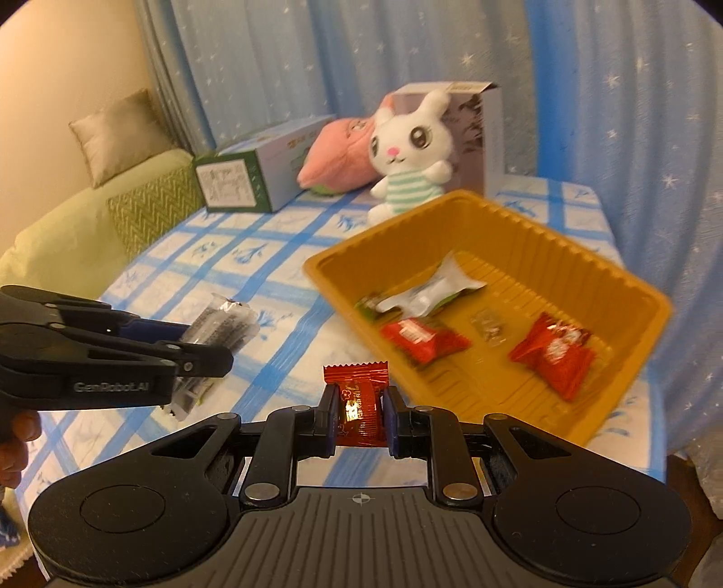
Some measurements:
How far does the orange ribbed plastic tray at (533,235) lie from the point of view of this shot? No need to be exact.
Around 30cm
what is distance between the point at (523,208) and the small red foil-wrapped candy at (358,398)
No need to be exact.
Around 45cm
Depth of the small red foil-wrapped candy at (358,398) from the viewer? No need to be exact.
Around 14cm
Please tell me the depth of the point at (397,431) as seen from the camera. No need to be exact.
Around 10cm
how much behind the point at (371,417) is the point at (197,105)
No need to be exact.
Around 100cm
